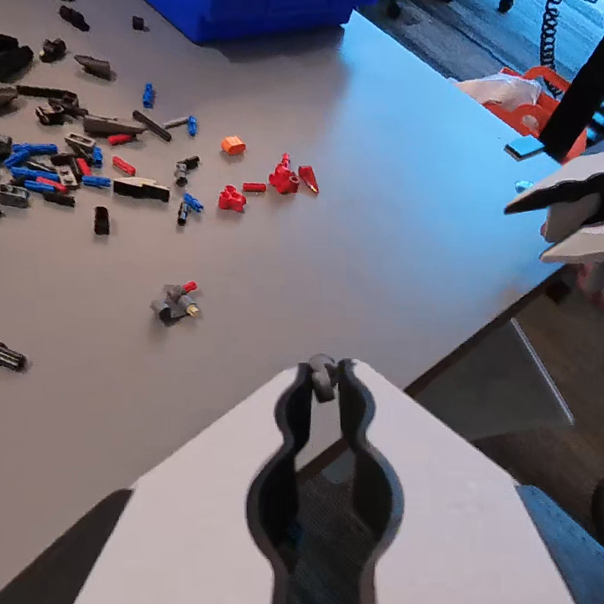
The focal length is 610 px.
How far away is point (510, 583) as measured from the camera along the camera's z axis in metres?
0.07

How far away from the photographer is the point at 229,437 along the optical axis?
0.342 ft

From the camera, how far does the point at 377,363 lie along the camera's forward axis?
1.141 feet

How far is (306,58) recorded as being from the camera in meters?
0.59

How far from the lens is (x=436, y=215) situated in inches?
18.69

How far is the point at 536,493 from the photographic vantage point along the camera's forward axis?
88 millimetres

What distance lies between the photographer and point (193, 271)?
1.178 feet

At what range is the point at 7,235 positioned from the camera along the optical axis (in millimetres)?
340

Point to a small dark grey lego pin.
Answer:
[321, 374]
